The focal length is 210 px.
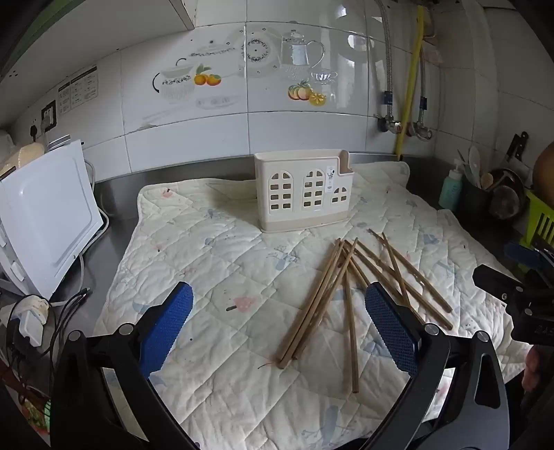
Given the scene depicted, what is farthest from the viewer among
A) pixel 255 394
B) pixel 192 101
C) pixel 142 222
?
pixel 142 222

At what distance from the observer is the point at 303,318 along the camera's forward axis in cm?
24.1

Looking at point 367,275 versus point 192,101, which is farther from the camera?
point 192,101

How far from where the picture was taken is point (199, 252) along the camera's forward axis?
1.168 ft

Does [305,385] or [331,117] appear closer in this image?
[305,385]

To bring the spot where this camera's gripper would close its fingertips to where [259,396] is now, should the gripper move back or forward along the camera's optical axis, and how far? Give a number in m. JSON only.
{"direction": "forward", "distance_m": 0.028}

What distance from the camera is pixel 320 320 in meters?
0.240

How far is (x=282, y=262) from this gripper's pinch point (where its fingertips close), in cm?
20.6

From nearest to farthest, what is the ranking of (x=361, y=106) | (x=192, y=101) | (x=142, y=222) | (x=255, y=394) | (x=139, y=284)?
(x=255, y=394), (x=139, y=284), (x=192, y=101), (x=142, y=222), (x=361, y=106)

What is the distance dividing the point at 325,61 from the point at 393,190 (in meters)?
0.426

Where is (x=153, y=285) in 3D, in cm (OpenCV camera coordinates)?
(-19.7, 9.5, 28.2)

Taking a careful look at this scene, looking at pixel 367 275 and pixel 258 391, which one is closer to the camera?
pixel 258 391

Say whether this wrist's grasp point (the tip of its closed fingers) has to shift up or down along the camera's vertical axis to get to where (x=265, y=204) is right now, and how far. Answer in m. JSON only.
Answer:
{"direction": "up", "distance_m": 0.071}

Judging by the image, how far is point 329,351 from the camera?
202mm

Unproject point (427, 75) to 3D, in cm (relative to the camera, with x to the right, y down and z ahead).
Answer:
(49.9, -50.1, 45.1)

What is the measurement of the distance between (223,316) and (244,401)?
11.4 cm

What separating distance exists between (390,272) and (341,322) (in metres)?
0.128

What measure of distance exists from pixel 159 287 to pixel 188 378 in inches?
6.18

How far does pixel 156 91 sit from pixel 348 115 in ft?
1.645

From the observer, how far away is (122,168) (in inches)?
17.69

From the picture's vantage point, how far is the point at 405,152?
58.7 centimetres

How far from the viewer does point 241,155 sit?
50.8 centimetres

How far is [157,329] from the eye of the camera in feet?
0.226

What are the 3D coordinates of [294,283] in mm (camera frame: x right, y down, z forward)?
(22, 85, 296)

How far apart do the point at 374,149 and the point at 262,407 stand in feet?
2.146

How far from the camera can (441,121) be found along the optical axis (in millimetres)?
531

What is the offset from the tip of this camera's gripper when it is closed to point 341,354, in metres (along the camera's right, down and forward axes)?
(0.069, 0.110, 0.067)
